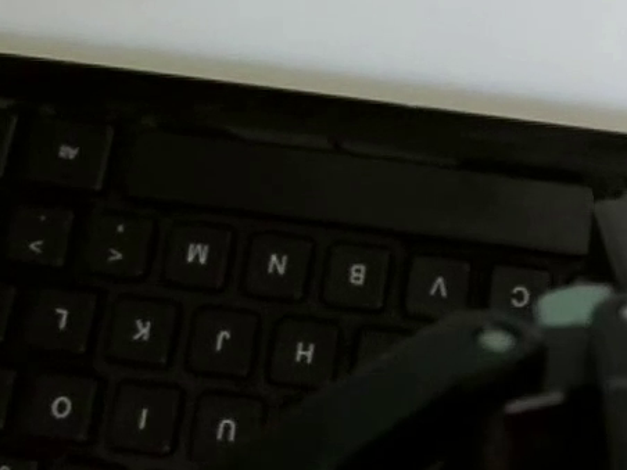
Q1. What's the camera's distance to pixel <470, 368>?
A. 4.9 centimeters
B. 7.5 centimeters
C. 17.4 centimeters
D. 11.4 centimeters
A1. D. 11.4 centimeters

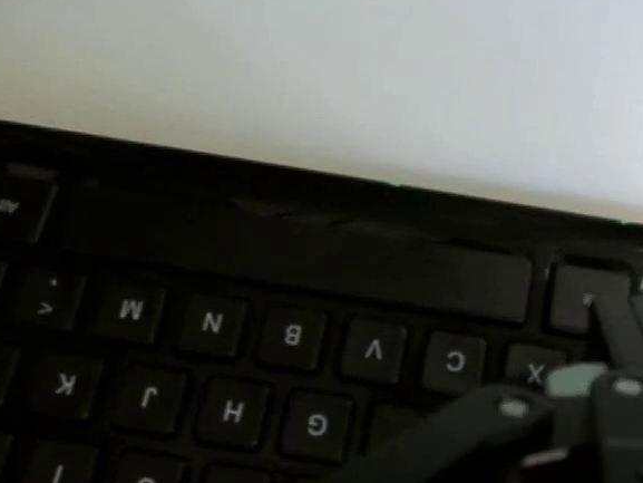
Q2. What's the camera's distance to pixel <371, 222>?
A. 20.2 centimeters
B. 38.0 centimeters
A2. A. 20.2 centimeters

